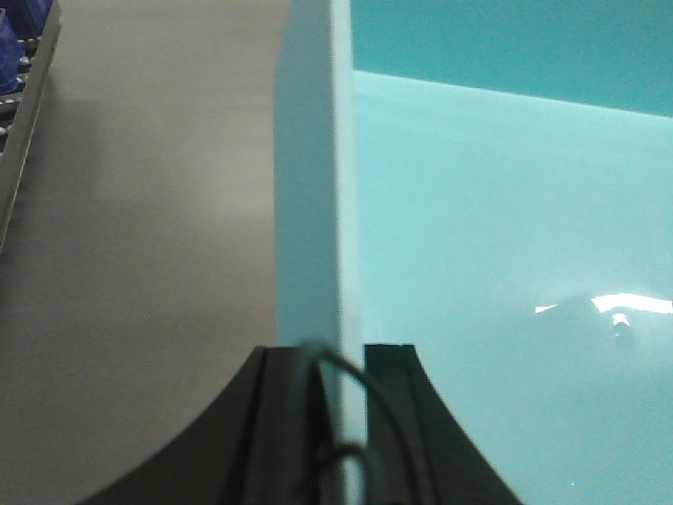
[request] Okay, the point at (523, 73) versus the point at (337, 250): which one's closer to the camera?
[reply] The point at (337, 250)
[request] Which is at a greater distance from the camera, the point at (656, 116) or the point at (463, 21)?
[reply] The point at (656, 116)
[request] please estimate depth for the point at (627, 472)
Round it.
[reply] 20 cm
[request] Say the depth of the point at (654, 231). Round it.
[reply] 24 cm
[request] Give me the range from the camera to the point at (376, 143). Round it.
[reply] 23 cm
